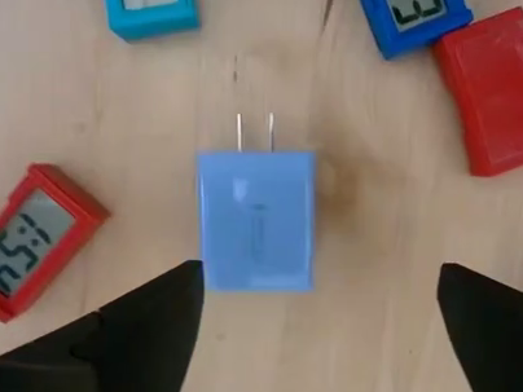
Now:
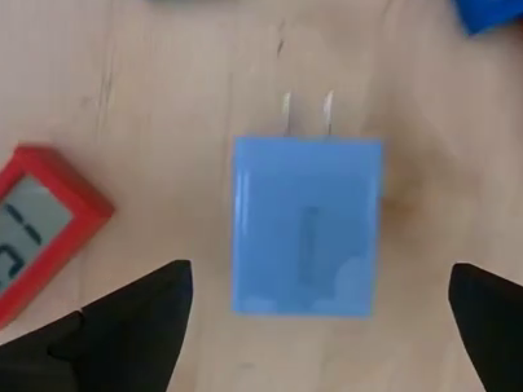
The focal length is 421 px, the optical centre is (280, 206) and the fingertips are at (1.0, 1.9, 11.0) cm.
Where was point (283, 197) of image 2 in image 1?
[236, 199]
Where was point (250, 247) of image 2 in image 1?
[213, 241]
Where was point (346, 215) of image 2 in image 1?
[287, 212]
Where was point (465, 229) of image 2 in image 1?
[394, 216]
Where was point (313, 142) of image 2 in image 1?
[258, 155]
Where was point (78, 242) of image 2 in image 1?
[81, 241]
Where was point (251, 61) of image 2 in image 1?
[212, 89]
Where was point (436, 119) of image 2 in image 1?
[364, 129]
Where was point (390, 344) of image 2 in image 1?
[338, 313]
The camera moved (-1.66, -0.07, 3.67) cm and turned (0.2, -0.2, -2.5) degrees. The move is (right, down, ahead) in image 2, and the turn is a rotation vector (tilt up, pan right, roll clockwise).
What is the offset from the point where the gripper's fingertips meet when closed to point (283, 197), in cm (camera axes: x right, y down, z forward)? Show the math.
In image 1: (236, 199)
Lens distortion: small
Corrected for the turn = (236, 199) rotated by (-0.2, 0.2, 2.5) degrees = (238, 199)
Shift in x = 238 - 283 = -45 px
Pixels from centre = 238 - 280 = -42 px
Depth = (focal length * move right - pixels from centre * move ahead) / shift = (421 * (-1.66) - (-42) * 3.67) / (-45) = (-698.86 - (-154.14)) / (-45) = -544.72 / (-45) = 12.1 cm
Right of the camera = (x - centre x) * depth / focal length = (283 - 280) * 12.1 / 421 = 0.1 cm
Down from the camera = (y - centre y) * depth / focal length = (197 - 206) * 12.1 / 421 = -0.3 cm
From the fingertips = (right, down, depth) - fingertips = (0.1, -0.3, 12.1) - (1.0, 1.9, 11.0) = (-0.9, -2.2, 1.1) cm
Is that point where the fingertips would close? no
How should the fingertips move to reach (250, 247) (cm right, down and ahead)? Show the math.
In image 1: (213, 241)
Lens distortion: small
Corrected for the turn = (213, 241) rotated by (-0.2, 0.2, 2.5) degrees = (213, 240)
Shift in x = 213 - 250 = -37 px
Pixels from centre = 213 - 280 = -67 px
Depth = (focal length * move right - pixels from centre * move ahead) / shift = (421 * (-1.66) - (-67) * 3.67) / (-37) = (-698.86 - (-245.89)) / (-37) = -452.97 / (-37) = 12.2 cm
Right of the camera = (x - centre x) * depth / focal length = (250 - 280) * 12.2 / 421 = -0.9 cm
Down from the camera = (y - centre y) * depth / focal length = (247 - 206) * 12.2 / 421 = 1.2 cm
From the fingertips = (right, down, depth) - fingertips = (-0.9, 1.2, 12.2) - (1.0, 1.9, 11.0) = (-1.9, -0.7, 1.2) cm
Is that point where the fingertips would close? maybe
